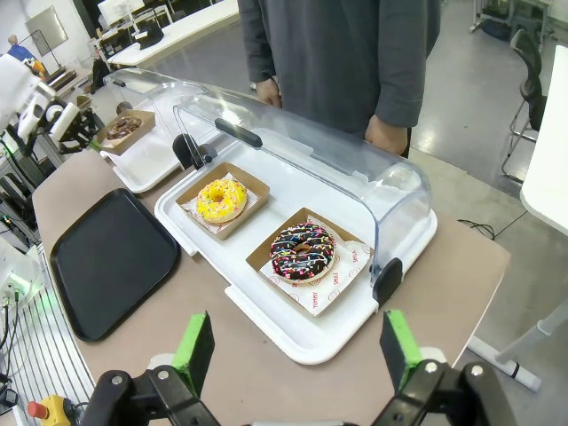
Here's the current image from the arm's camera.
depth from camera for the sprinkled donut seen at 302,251 45.5 centimetres.
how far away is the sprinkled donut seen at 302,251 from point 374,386 21.1 centimetres.
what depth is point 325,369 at 37.3 centimetres.
